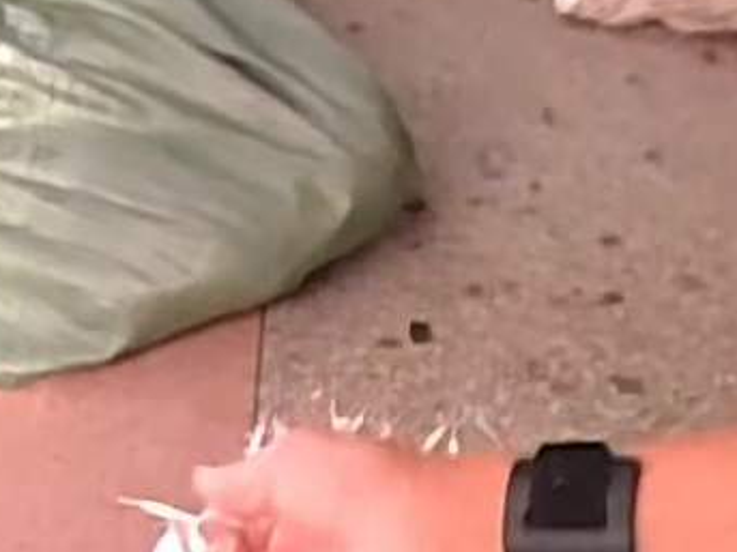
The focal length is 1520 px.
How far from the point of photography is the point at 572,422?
127.3 centimetres

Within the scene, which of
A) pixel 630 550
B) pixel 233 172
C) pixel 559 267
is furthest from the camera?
pixel 559 267

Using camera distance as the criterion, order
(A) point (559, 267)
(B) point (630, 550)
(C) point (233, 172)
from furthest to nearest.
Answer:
(A) point (559, 267)
(C) point (233, 172)
(B) point (630, 550)

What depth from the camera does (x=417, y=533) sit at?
43.8 cm

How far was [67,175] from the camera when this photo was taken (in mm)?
1276

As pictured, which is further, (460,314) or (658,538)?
(460,314)

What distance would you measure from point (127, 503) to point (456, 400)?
289 mm

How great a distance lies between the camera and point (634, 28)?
5.840 ft

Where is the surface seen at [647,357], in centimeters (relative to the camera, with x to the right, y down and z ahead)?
(23.6, 6.9, 130.1)

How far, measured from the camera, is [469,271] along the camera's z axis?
1.45 m

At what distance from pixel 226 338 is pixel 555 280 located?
33.2 cm

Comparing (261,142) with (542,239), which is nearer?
(261,142)

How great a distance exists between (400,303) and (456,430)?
0.522 feet

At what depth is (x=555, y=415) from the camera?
1.26 m

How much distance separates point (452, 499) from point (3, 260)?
0.92 metres

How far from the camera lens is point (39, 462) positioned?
1.22 m

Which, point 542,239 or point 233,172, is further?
point 542,239

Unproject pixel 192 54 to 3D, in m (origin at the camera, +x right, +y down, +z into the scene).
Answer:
(-0.155, -0.195, 1.337)

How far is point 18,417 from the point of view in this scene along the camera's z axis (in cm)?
125.7

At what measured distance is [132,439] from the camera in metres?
1.22

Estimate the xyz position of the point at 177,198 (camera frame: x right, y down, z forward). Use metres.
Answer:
(-0.161, -0.065, 1.277)

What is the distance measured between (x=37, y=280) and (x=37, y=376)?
8.2 centimetres

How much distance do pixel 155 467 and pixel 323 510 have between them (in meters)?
0.77
